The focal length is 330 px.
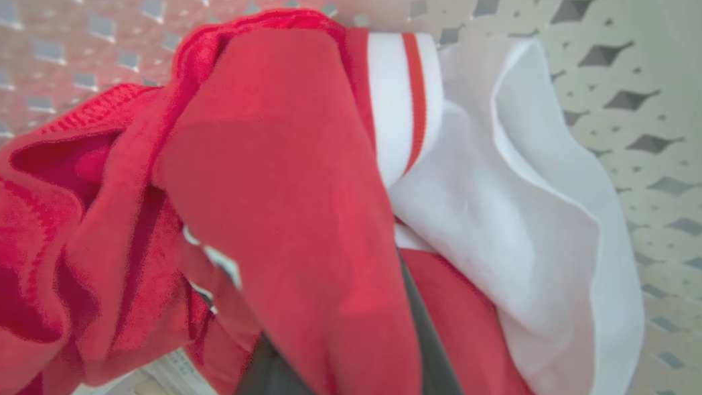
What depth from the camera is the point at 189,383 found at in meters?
0.142

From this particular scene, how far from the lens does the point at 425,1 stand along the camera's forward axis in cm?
8.2

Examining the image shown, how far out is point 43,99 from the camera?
6.6 centimetres

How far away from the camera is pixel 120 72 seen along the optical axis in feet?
0.242

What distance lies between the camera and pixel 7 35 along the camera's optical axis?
49mm

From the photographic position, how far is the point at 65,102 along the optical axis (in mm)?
71

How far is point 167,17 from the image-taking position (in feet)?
0.219

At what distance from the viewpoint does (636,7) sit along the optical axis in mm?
61

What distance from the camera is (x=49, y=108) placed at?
0.069 metres

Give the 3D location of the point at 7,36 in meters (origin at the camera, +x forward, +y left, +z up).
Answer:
(0.049, 0.057, 0.027)
